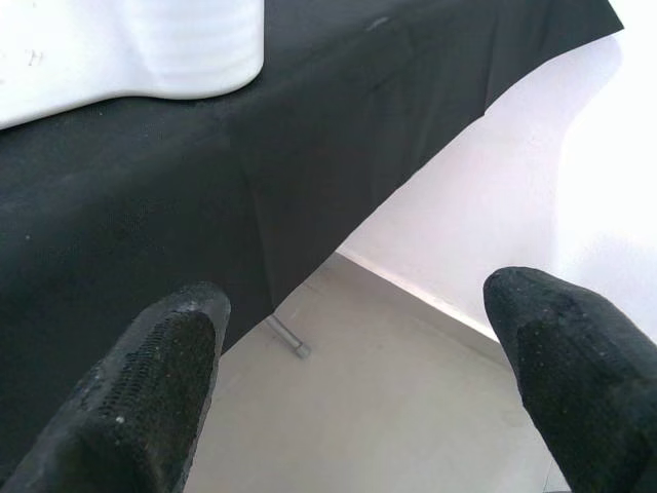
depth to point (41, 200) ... 13.3 centimeters
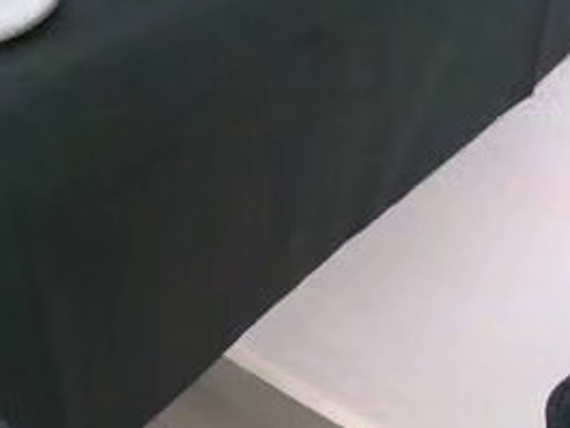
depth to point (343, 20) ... 25.3 centimeters
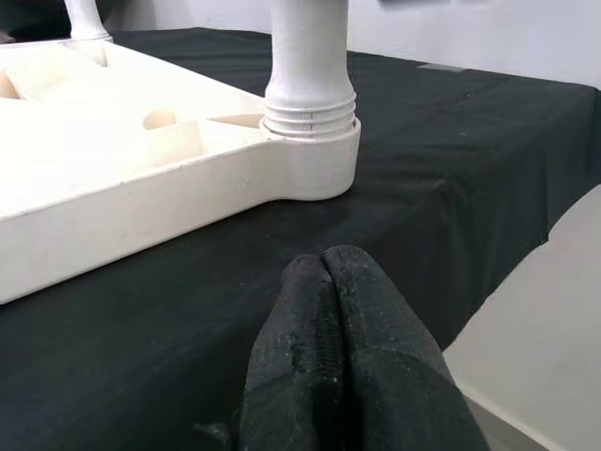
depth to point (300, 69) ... 19.5 centimeters
